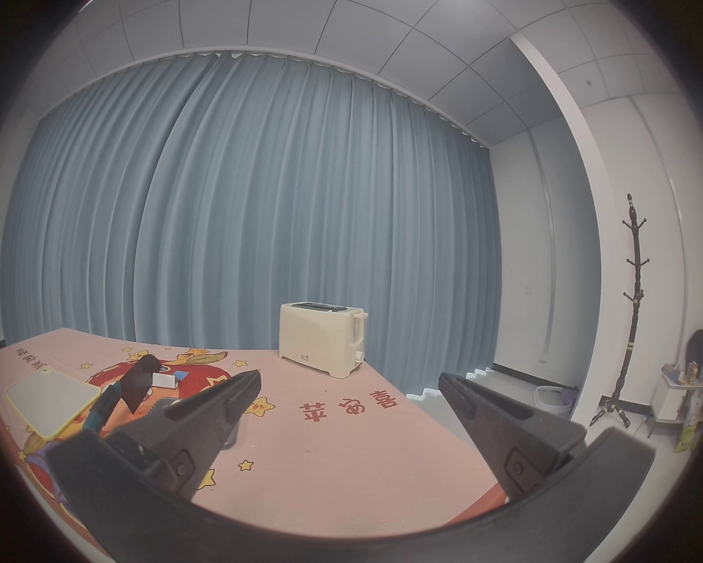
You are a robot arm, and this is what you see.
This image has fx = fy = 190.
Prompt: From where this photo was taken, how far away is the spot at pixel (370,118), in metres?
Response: approximately 1.222 m

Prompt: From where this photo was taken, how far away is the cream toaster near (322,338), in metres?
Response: approximately 0.450 m

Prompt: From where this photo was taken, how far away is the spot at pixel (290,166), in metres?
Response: approximately 1.030 m

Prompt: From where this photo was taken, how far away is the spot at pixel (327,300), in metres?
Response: approximately 1.154 m

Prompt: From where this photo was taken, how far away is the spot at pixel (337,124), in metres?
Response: approximately 1.125 m

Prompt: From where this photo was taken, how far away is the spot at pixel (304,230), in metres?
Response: approximately 1.084 m

